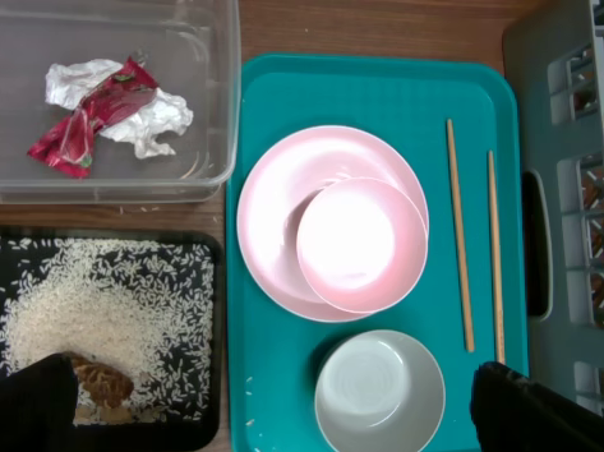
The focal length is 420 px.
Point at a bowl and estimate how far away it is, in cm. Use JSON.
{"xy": [381, 383], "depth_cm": 40.8}
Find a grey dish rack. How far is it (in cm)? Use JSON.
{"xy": [594, 50], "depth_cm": 35.4}
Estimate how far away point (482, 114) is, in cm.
44.3
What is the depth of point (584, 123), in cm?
36.7
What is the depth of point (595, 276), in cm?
37.2
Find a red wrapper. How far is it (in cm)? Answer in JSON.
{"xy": [123, 93], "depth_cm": 32.1}
